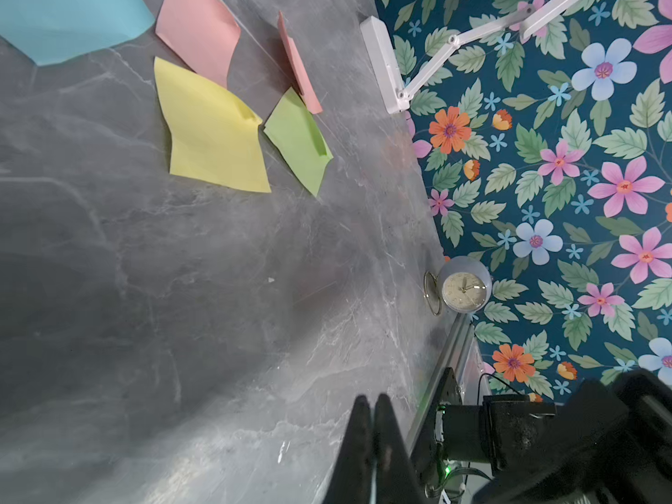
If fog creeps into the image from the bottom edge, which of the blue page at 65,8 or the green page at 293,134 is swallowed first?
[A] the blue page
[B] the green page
B
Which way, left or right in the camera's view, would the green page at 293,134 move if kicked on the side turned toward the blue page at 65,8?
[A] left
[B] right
B
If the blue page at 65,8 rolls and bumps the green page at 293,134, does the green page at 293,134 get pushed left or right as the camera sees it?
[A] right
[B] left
A
